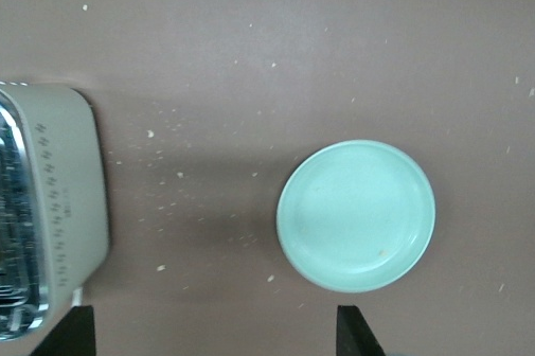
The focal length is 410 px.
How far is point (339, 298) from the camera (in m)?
0.565
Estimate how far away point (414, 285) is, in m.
0.559
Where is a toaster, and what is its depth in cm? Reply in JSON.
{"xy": [4, 210], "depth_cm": 36.8}
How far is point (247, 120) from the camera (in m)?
0.529
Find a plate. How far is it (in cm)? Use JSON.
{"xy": [356, 208], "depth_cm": 53.7}
